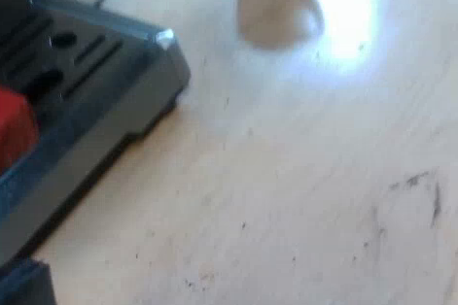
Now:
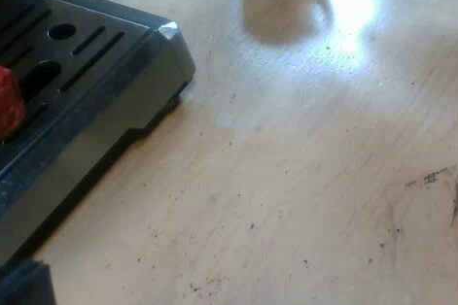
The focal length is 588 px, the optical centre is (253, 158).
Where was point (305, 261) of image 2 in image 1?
[293, 259]
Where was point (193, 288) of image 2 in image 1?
[188, 283]
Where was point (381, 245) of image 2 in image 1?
[365, 244]
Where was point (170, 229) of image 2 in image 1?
[166, 228]
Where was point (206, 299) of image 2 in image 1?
[200, 294]
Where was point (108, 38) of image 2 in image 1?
[107, 47]
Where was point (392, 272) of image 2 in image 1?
[374, 269]
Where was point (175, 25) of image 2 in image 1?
[171, 33]
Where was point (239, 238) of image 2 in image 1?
[231, 237]
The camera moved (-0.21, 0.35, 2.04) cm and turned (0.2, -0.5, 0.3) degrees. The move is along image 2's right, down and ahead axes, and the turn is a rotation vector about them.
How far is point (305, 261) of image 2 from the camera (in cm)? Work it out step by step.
In image 1: (293, 259)
Lens distortion: small
With the camera's turn undone = (293, 259) rotated by (-0.2, 0.5, -0.3) degrees = (299, 261)
Disparity in x = 299 - 305 = -6 px, too small to triangulate
Depth ≈ 33.8 cm
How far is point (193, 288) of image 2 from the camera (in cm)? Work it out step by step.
In image 1: (188, 283)
Lens distortion: small
With the camera's turn undone = (188, 283) rotated by (-0.2, 0.5, -0.3) degrees = (194, 285)
Disparity in y = 285 - 288 = -3 px, too small to triangulate
Depth ≈ 32.9 cm
